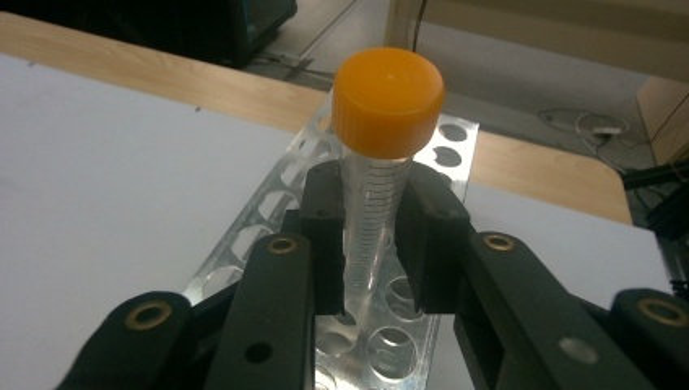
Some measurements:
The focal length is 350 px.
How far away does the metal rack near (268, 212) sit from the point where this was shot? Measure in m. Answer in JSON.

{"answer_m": 0.173}

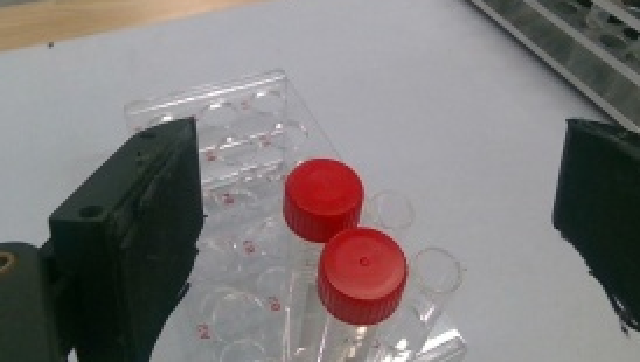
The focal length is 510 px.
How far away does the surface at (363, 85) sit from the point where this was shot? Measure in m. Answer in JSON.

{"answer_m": 0.361}

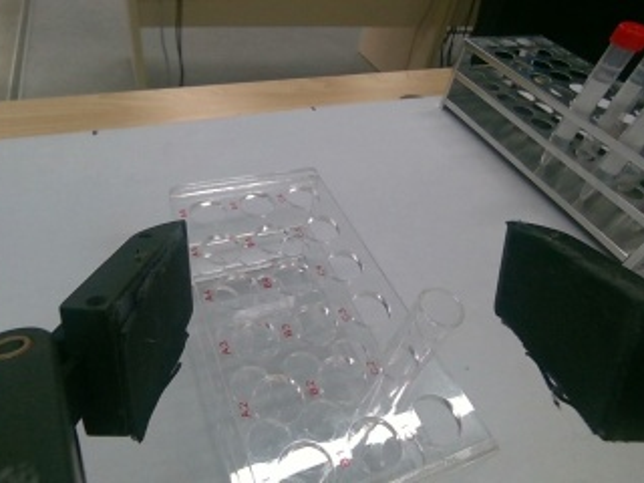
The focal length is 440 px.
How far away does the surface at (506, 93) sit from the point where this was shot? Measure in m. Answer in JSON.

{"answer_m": 0.406}

